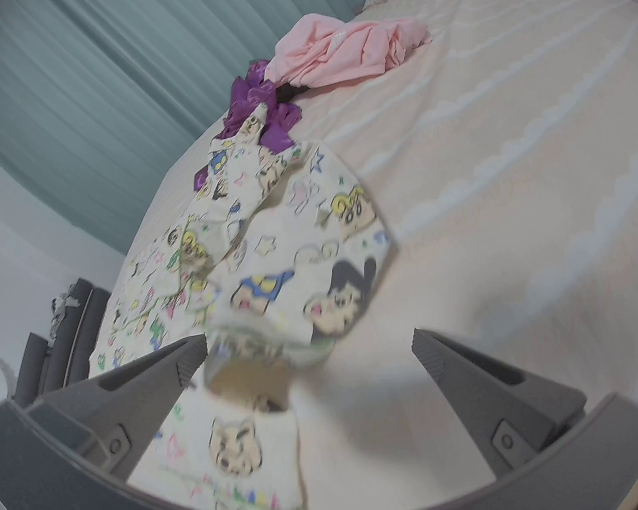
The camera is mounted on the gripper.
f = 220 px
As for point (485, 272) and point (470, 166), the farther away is point (470, 166).
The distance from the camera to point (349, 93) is 27 centimetres.
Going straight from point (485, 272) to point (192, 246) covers 24 centimetres.
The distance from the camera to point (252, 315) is 13 centimetres.
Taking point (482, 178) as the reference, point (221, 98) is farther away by 102 centimetres.
